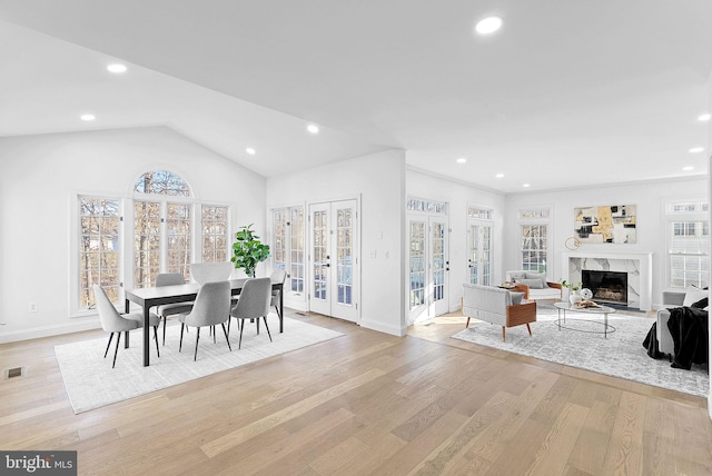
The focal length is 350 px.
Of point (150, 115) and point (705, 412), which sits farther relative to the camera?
point (150, 115)

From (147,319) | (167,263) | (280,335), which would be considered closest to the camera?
(147,319)

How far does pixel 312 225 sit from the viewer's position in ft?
20.8

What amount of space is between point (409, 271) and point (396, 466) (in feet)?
11.6

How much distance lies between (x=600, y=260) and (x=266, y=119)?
24.0 feet

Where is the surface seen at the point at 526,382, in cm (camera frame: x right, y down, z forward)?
(162, 137, 336)

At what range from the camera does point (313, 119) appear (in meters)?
3.78

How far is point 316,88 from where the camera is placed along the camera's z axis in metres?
2.97

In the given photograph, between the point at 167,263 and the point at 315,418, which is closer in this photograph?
the point at 315,418

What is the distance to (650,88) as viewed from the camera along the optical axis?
111 inches

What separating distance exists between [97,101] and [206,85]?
203 cm

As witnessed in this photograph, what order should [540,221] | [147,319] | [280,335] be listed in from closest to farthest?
[147,319] → [280,335] → [540,221]

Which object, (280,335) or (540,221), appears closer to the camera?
(280,335)

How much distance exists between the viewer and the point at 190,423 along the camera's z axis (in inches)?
103

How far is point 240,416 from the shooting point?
2709 mm

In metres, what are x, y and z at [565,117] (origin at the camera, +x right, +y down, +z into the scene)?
(2.09, -1.20, 3.53)

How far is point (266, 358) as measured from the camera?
13.1 ft

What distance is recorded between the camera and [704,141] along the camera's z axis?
4.32 metres

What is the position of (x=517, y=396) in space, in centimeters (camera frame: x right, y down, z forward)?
(140, 137, 305)

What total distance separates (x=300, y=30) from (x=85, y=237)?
16.1 feet

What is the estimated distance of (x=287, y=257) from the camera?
688 centimetres

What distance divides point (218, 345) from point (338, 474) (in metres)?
2.86

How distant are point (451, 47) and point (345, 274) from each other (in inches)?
158
